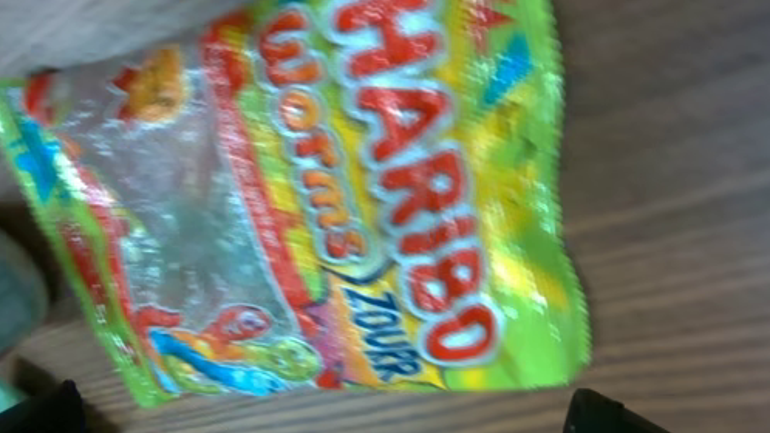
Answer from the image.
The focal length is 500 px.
the colourful green packet height off gripper centerline, wrist view (centimetres; positive means down): -3
the colourful green packet lateral offset from the fingertips (centimetres; use signs: + is right): -1
gripper advance needed to reach the colourful green packet (centimetres): 6
